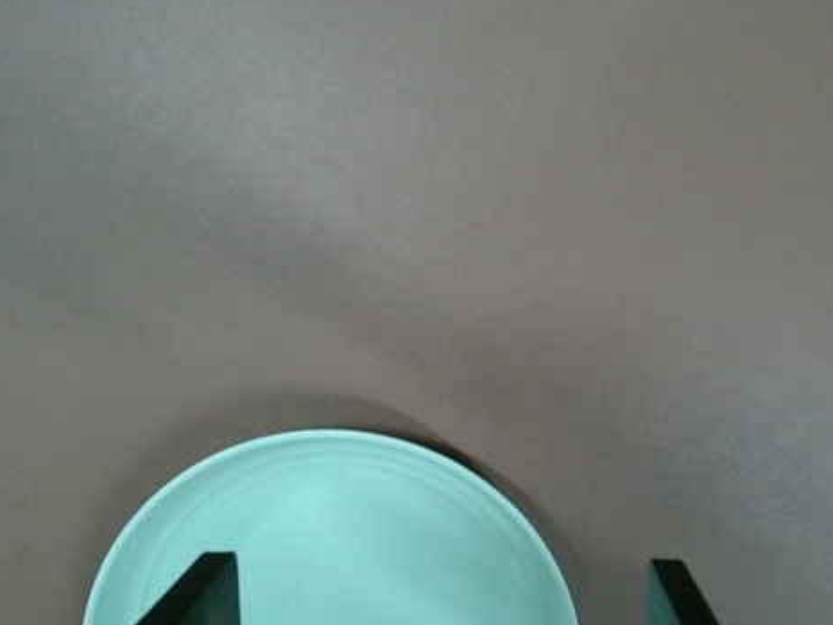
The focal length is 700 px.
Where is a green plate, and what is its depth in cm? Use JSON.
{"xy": [412, 622], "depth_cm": 30.0}
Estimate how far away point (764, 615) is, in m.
0.311
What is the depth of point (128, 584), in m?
0.281
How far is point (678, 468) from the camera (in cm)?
30.2
